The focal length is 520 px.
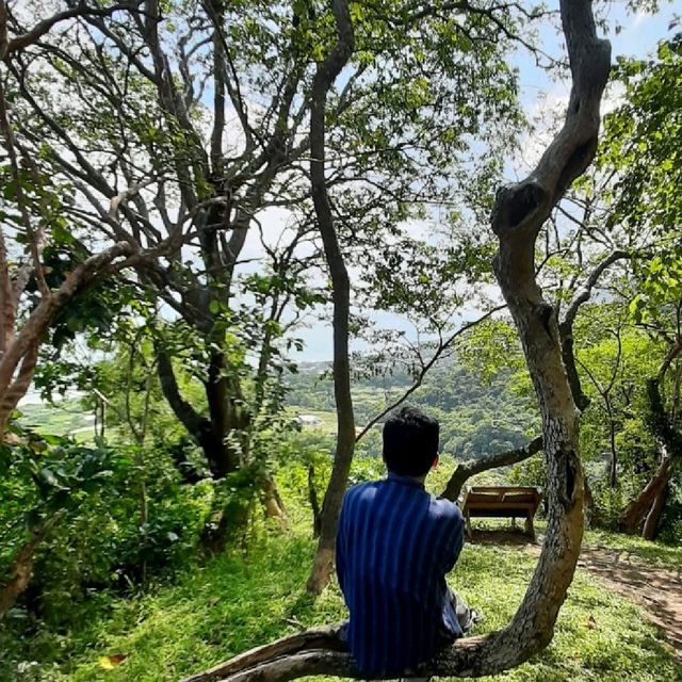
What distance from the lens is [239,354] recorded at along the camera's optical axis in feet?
17.8

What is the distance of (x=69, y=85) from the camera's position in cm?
627

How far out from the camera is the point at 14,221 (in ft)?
9.07

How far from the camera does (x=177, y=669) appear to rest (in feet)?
11.7

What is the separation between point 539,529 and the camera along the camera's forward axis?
9734mm

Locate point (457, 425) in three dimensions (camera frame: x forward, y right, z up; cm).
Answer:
(2127, 480, -349)

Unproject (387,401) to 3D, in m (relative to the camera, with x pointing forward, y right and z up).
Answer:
(7.25, 0.65, -0.84)

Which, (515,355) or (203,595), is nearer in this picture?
(203,595)

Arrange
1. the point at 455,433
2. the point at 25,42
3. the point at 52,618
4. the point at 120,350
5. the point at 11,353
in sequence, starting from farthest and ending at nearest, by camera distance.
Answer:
1. the point at 455,433
2. the point at 120,350
3. the point at 52,618
4. the point at 25,42
5. the point at 11,353

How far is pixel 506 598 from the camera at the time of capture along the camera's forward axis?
4.69 m

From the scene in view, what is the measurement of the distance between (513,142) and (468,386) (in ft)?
44.0

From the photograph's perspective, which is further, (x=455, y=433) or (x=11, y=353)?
(x=455, y=433)

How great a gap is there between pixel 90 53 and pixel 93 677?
6412mm

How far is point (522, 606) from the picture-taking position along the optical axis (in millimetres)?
2014

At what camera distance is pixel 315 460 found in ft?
21.1

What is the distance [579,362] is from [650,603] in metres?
7.64

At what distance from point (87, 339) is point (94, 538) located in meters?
1.82

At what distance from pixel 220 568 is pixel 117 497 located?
1.38 meters

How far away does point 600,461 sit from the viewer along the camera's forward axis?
55.5ft

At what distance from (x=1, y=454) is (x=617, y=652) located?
4119 mm

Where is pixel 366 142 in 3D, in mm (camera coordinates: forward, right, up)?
(5902, 286, 2270)

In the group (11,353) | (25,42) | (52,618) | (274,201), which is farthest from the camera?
(274,201)

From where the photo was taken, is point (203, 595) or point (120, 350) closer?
point (203, 595)
